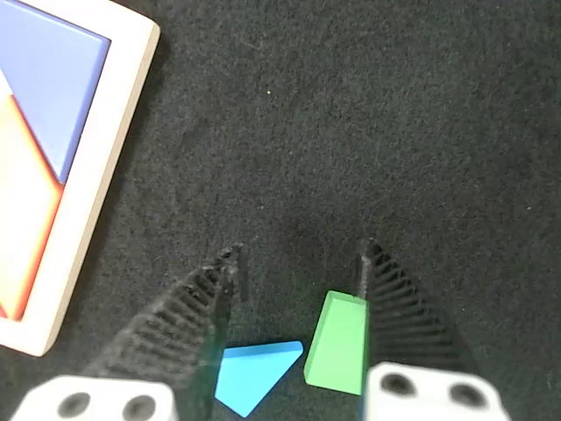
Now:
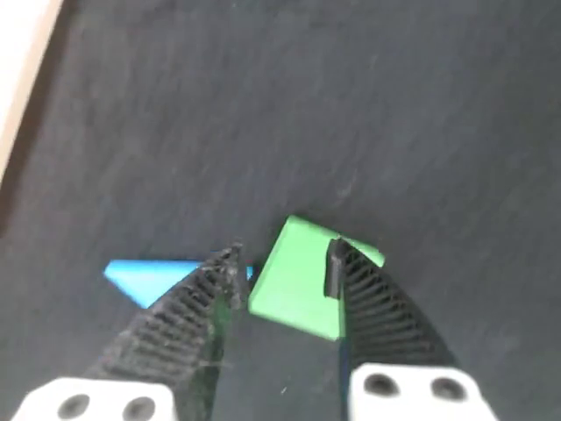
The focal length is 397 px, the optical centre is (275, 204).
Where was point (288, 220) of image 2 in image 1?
[330, 296]
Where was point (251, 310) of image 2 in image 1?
[307, 382]
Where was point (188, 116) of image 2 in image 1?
[231, 220]
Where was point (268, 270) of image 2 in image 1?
[317, 343]
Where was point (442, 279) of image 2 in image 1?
[481, 329]
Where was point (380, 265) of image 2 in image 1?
hidden
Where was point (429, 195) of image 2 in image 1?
[452, 254]
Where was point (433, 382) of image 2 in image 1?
on the gripper
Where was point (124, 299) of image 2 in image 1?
hidden
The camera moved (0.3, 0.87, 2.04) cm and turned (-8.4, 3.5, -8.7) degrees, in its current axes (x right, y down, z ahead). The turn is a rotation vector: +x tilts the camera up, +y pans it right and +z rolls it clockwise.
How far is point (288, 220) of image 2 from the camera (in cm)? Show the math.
Same point in image 1: (330, 296)
Lens distortion: small
Without the rotation = (330, 296) rotated by (8.4, -3.5, 8.7) degrees = (295, 241)
Shift in y = 241 - 220 = 21 px
Pixels from centre = 241 - 204 = 37 px
Depth = (focal length × move down - pixels from centre × move ahead) / shift = (397 × 0.87 - 37 × 2.04) / 21 = (345.39 - 75.48) / 21 = 269.91 / 21 = 12.9 cm
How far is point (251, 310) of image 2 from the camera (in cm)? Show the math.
Same point in image 1: (307, 382)
Lens distortion: small
Without the rotation = (307, 382) rotated by (8.4, -3.5, 8.7) degrees = (260, 317)
Shift in x = 260 - 251 = 9 px, too small to triangulate
Estimated depth ≈ 14.6 cm
